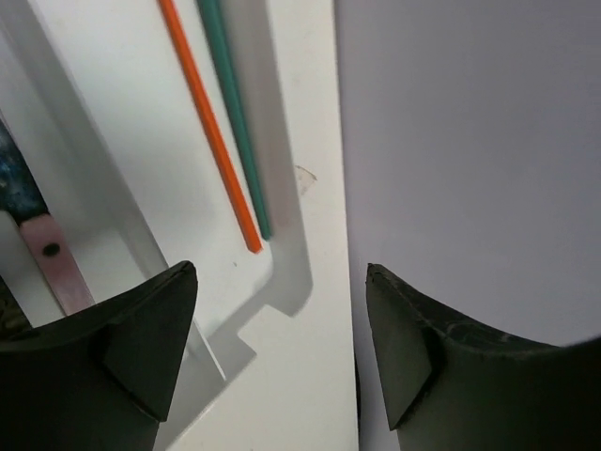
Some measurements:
The distance from the camera to the point at column 97, row 301 is 0.168 m.
The range from the camera to the point at column 339, row 39 is 0.239 m.
The nearer to the camera, of the point at column 37, row 29 and the point at column 333, row 173, is the point at column 37, row 29.
The distance from the camera to the point at column 213, row 367 is 0.219 m.
